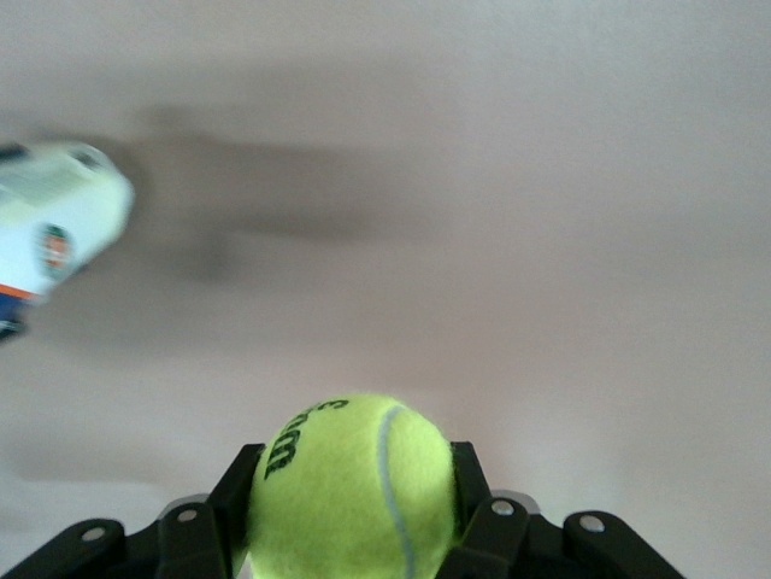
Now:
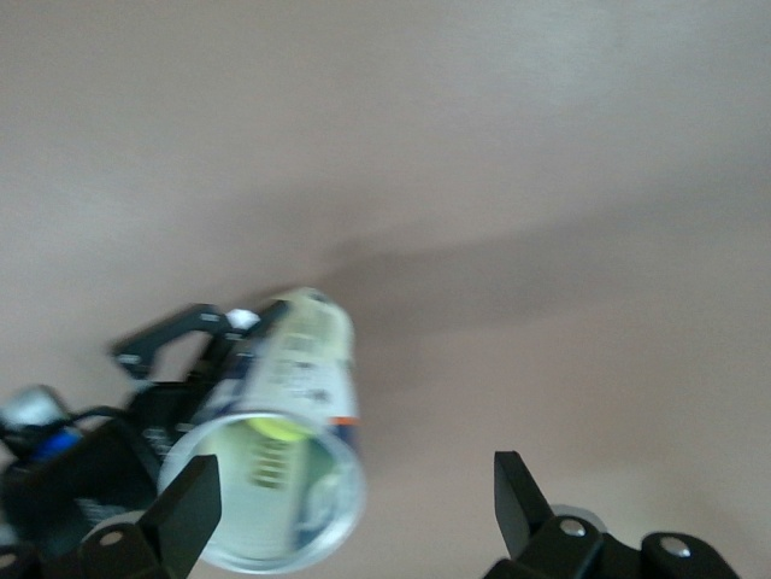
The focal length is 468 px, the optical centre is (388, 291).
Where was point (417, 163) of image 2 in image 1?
[236, 18]
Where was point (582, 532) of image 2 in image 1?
on the gripper
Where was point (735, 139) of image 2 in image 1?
[577, 103]
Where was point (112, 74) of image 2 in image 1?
out of view
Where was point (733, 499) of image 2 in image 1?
[490, 447]
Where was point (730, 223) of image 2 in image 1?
[551, 192]
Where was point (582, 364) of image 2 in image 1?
[379, 292]
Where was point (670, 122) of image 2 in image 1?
[518, 61]
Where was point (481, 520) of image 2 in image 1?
[258, 413]
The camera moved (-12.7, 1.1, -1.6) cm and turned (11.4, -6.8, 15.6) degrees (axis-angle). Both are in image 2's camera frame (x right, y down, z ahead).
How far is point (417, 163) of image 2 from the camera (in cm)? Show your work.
Match in image 1: (236, 18)
Lens distortion: small
With the camera's turn undone = (236, 18) rotated by (-11.4, 6.8, -15.6) degrees = (256, 174)
Disparity in x = 256 − 417 = -161 px
Pixels from centre = 256 − 388 = -132 px
Depth = (focal length × move right − pixels from centre × move ahead) / disparity = (468 × (-12.7) − (-132) × (-1.6)) / (-161) = (-5943.6 − 211.2) / (-161) = -6154.8 / (-161) = 38.2 cm
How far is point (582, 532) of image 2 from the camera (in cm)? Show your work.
Match in image 1: it moves with the camera, so can't triangulate
Depth ≈ 10.1 cm
